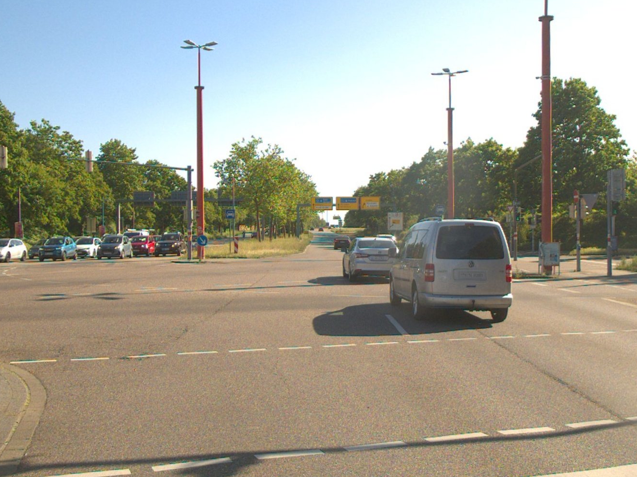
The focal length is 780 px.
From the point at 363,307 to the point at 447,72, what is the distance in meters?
40.6

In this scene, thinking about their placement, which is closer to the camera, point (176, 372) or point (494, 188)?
point (176, 372)

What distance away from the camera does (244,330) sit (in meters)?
12.8

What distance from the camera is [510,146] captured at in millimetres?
73168

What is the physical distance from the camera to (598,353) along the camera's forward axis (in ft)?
34.9

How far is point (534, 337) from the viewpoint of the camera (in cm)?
1229

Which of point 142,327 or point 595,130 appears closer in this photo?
point 142,327

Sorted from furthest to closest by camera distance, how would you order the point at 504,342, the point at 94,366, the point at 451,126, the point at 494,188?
the point at 494,188 > the point at 451,126 > the point at 504,342 > the point at 94,366

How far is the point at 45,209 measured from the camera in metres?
75.9

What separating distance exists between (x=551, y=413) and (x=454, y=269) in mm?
6750

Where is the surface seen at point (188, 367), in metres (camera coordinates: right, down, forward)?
(-1.57, 1.48, 9.36)

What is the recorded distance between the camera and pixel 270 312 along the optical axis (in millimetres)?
15540

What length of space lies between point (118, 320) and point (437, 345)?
5.98 metres

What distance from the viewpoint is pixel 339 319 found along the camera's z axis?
1433cm

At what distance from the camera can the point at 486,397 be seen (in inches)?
299

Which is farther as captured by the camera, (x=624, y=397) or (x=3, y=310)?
(x=3, y=310)

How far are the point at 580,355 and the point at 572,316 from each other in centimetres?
510

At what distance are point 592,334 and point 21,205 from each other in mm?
68736

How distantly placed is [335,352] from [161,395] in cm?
348

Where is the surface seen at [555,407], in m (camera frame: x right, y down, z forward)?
(2.19, 1.49, 7.19)

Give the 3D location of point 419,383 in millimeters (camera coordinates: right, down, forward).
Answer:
(1075, 1484, 8328)

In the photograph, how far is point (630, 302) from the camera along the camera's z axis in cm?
1819

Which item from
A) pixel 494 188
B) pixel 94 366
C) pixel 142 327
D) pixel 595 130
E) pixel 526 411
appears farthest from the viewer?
pixel 494 188
